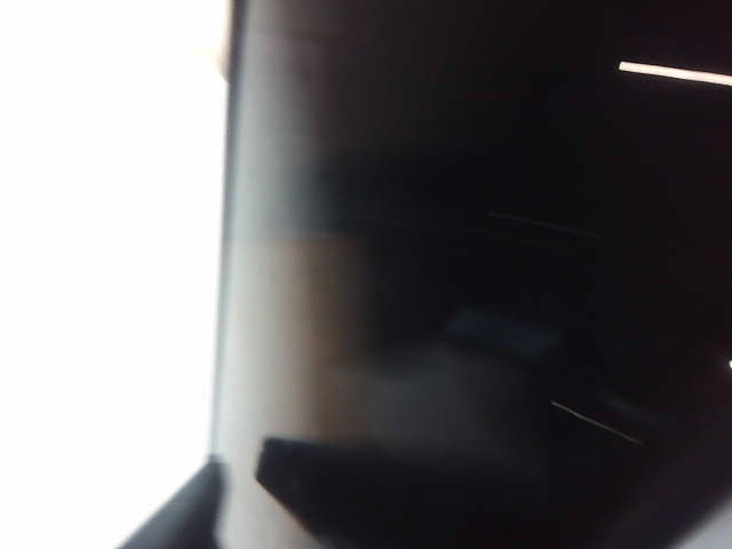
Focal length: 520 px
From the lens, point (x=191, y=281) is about 8 in away.
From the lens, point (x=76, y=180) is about 11 in away.
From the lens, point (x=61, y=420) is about 11 in away.
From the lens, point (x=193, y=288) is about 8 in away.
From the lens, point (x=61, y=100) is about 12 in away.
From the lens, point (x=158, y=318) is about 8 in away.
